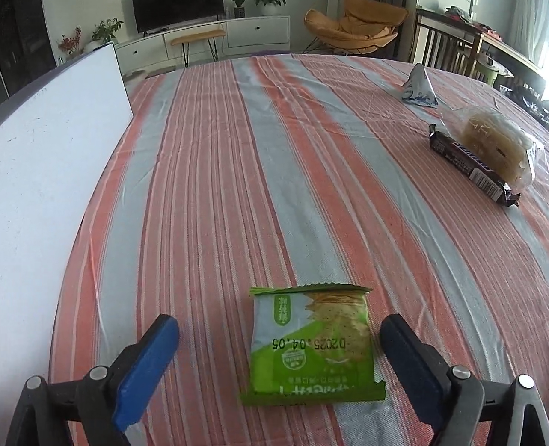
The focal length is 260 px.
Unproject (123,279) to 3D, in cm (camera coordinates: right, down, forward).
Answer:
(-8.6, 3.0, 12.9)

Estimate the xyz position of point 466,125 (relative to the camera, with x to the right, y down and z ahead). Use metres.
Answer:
(0.182, -0.098, 0.192)

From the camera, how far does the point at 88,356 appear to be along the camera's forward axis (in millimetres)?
99

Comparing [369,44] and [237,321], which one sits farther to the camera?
[369,44]

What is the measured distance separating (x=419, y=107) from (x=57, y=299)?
0.40 m

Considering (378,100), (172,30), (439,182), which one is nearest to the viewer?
(439,182)

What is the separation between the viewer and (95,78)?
0.553 feet

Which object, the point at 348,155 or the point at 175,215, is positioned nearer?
the point at 175,215

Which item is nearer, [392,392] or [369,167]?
[392,392]

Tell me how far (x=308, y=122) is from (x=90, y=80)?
203 millimetres

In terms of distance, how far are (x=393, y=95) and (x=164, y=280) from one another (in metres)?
0.33

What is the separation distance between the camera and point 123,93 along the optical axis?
233 mm

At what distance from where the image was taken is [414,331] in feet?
0.35

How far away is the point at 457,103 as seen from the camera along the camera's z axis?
0.31 metres

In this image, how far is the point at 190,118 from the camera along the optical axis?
0.804 ft

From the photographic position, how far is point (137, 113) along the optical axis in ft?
0.89

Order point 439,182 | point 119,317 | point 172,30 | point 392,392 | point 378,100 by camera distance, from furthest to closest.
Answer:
point 172,30, point 378,100, point 439,182, point 119,317, point 392,392

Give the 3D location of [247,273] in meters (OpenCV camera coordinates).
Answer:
(-0.013, 0.025, 0.132)

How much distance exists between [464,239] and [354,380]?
4.84 inches

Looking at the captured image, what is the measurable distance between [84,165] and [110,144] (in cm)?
5.5

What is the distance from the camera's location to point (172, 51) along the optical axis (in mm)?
1982

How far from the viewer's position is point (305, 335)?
0.10 metres

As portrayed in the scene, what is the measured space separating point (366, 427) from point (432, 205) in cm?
14.7
